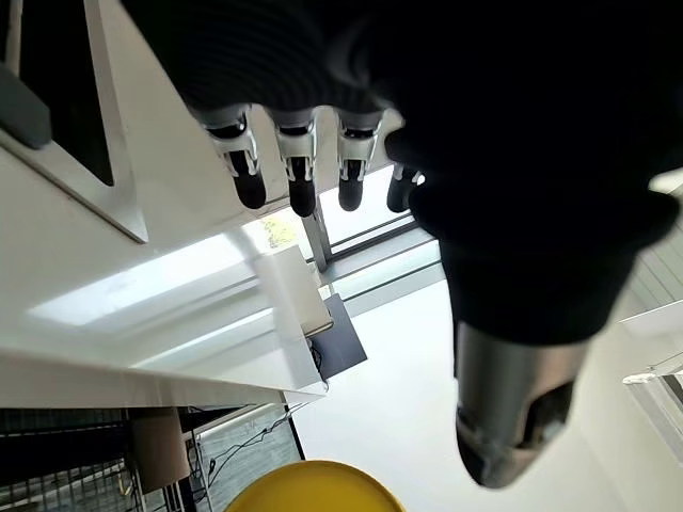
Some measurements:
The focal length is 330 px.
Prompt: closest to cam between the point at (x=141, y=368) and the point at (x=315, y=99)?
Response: The point at (x=315, y=99) is closest.

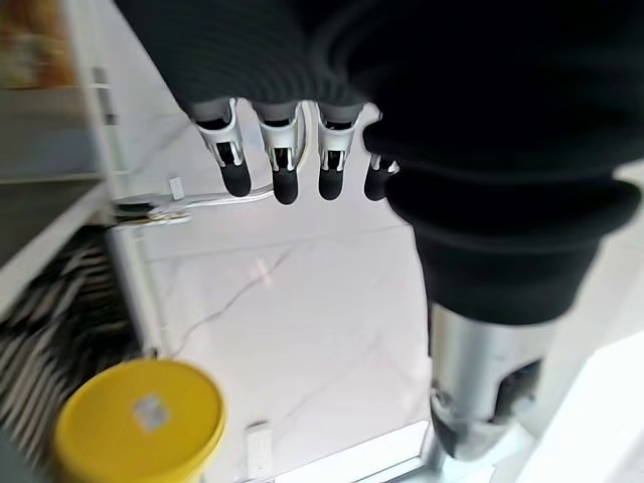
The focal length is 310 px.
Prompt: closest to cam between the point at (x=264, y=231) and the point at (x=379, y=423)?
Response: The point at (x=264, y=231) is closest.

